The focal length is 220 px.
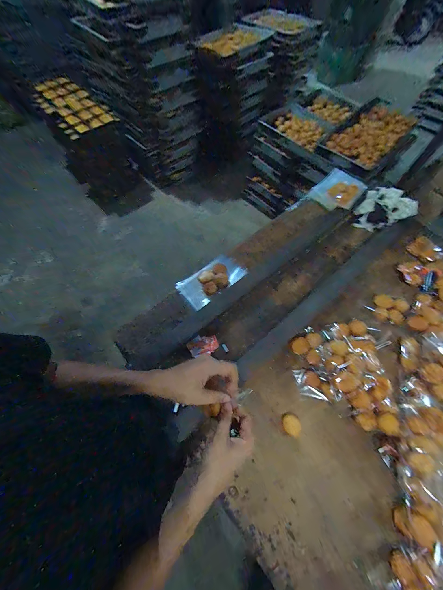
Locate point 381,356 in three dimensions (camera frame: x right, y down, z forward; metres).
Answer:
(0.478, 0.184, 0.663)

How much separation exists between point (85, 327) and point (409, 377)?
0.93 m

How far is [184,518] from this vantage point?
1.031 feet

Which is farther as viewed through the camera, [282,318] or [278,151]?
[278,151]

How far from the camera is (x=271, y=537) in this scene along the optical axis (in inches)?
19.87

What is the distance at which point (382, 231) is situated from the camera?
2.863ft

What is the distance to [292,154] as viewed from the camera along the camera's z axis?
1534mm

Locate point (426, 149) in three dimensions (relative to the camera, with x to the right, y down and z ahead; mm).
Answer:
(1370, -975, 1477)

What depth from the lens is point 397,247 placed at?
0.84 meters

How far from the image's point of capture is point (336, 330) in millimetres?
672

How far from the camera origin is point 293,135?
151.9 cm

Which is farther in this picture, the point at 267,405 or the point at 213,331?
the point at 213,331

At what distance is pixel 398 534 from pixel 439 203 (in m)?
1.92

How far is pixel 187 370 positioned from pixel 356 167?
67.27 inches

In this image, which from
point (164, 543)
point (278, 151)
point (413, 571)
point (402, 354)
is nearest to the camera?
point (164, 543)

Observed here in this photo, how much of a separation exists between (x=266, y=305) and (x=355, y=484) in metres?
0.51

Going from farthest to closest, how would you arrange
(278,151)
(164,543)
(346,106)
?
(346,106) → (278,151) → (164,543)

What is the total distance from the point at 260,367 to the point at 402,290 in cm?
57.1

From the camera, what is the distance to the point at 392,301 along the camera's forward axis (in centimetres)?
74.4

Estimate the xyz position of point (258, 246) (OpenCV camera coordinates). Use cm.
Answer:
(13.5, -17.9, 81.8)

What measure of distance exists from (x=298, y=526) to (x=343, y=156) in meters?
1.83

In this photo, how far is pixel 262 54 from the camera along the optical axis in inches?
66.36

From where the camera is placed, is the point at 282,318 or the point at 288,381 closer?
the point at 288,381
